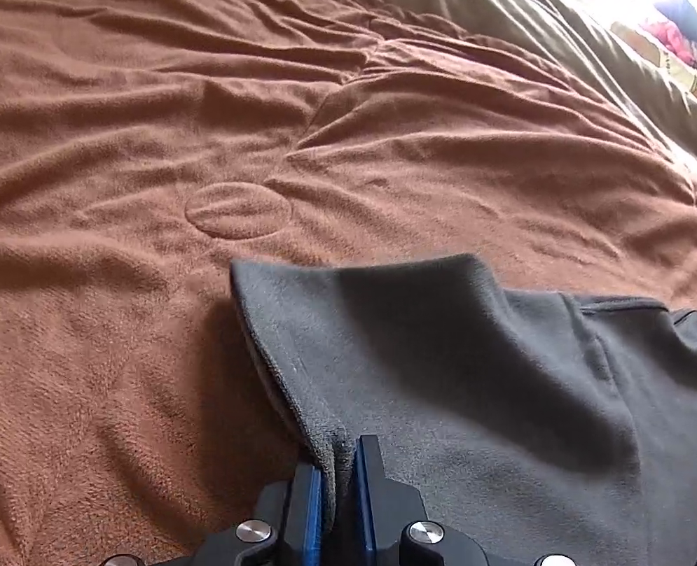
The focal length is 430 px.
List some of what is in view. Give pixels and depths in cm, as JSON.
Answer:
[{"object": "brown blanket", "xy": [85, 145], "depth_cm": 19.6}]

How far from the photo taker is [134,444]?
0.388 feet

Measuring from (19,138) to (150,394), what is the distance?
0.172m

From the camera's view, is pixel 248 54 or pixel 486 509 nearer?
pixel 486 509

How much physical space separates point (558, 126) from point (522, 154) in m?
0.090

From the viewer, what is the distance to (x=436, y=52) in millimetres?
404

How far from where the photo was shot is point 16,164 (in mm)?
170

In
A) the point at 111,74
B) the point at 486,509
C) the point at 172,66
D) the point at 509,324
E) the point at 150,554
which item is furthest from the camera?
the point at 172,66

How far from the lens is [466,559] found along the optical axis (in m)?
0.064

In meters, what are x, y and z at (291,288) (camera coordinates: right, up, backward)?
(-0.023, -0.002, -0.173)

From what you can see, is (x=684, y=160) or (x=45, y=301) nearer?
(x=45, y=301)

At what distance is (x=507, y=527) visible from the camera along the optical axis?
0.125 m

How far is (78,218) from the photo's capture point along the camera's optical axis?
18.1 cm

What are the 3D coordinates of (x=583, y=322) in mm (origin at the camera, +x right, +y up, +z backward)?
(127, -18, -209)

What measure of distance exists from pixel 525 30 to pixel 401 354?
552 mm

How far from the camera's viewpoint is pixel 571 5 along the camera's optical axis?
2.056 feet

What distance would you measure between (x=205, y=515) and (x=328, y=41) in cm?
38.3

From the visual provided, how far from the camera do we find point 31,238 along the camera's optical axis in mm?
159
